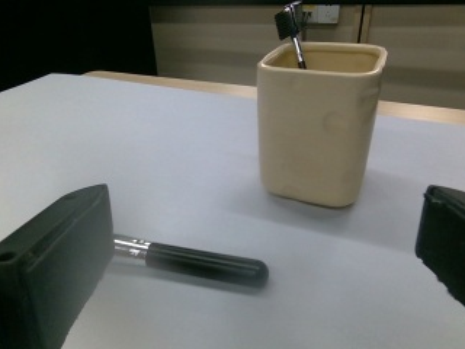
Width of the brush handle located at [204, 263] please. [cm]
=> 1.5
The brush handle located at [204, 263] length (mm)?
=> 80
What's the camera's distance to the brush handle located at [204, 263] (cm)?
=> 19.9
